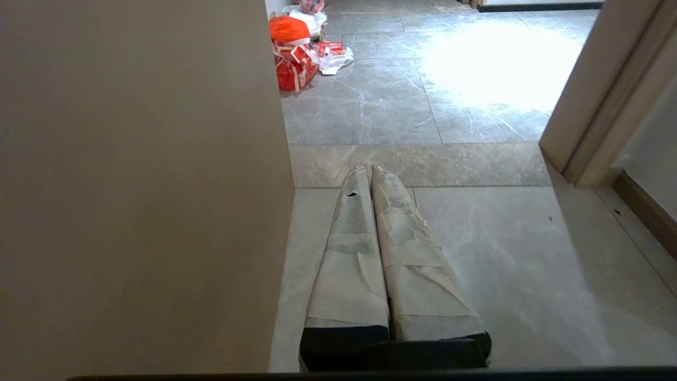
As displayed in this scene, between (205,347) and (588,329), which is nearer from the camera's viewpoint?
(205,347)

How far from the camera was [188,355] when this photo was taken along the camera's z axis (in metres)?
0.396

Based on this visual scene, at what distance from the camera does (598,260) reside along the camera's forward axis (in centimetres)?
95.1

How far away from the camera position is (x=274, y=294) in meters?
0.849

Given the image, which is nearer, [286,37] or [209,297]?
[209,297]

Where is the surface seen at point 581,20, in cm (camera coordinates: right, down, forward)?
(163.3, -117.8, 229.4)

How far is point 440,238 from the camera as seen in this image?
3.335 ft

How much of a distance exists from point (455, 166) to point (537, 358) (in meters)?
0.673

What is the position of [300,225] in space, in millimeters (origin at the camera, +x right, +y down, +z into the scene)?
(-119, 91, 1069)

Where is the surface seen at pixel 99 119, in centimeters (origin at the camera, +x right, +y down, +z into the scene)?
(-18.5, -5.9, 26.4)

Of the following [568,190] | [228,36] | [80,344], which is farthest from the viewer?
[568,190]

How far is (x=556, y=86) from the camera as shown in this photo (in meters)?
1.661

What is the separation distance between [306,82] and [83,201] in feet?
5.128

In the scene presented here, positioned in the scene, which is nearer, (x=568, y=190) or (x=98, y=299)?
(x=98, y=299)

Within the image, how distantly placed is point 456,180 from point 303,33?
955mm

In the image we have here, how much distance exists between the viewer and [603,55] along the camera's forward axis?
3.249 feet

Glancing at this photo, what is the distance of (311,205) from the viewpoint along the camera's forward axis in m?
1.127

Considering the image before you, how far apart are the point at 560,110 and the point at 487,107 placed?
0.373 m

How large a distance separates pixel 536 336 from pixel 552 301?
0.118m

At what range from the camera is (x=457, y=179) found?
120.1cm

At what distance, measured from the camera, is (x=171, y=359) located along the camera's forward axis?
359 mm

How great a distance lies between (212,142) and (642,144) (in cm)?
124.2

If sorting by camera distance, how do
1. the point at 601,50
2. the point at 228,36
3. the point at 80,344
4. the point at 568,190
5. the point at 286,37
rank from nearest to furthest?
the point at 80,344 < the point at 228,36 < the point at 601,50 < the point at 568,190 < the point at 286,37
